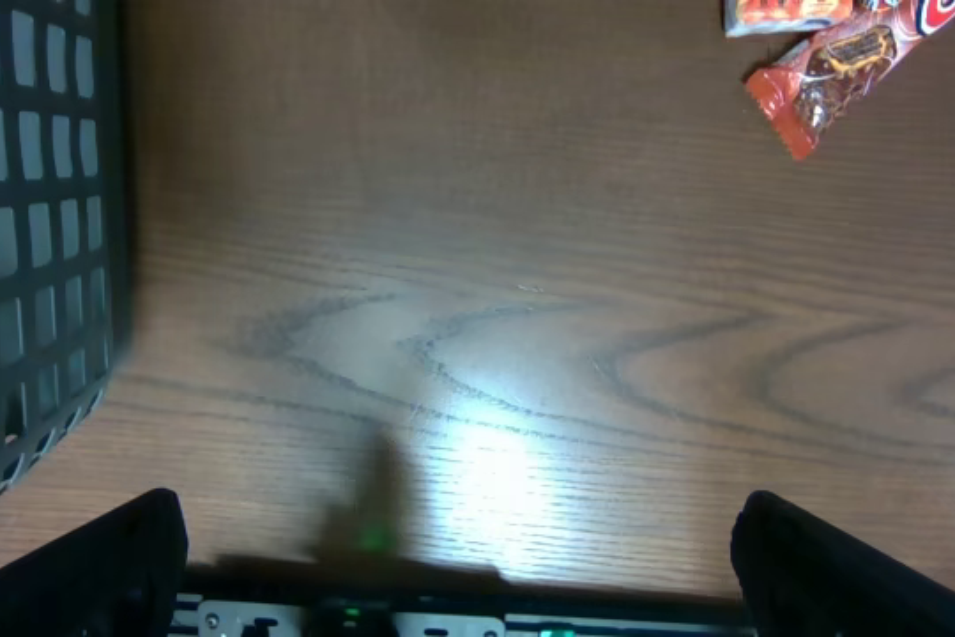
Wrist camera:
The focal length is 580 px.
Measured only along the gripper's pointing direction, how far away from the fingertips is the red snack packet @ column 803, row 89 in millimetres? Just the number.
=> 249
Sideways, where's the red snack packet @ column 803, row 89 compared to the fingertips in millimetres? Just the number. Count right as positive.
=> 182
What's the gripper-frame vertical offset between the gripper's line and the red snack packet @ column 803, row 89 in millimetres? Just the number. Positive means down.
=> -50
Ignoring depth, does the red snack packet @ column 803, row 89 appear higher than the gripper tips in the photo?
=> yes
